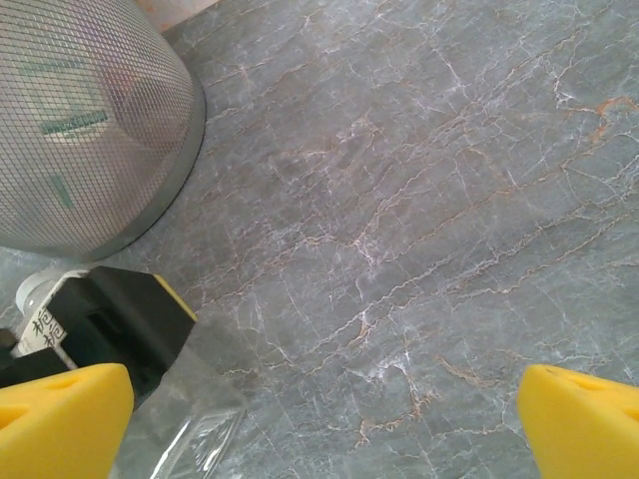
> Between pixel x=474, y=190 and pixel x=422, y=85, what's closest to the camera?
pixel x=474, y=190
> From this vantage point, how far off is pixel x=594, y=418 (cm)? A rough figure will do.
7 cm
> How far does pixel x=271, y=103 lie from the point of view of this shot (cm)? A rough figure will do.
31 cm
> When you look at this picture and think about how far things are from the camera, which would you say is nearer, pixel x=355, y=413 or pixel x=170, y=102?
pixel x=355, y=413
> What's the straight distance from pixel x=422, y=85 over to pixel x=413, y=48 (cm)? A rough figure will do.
3 cm
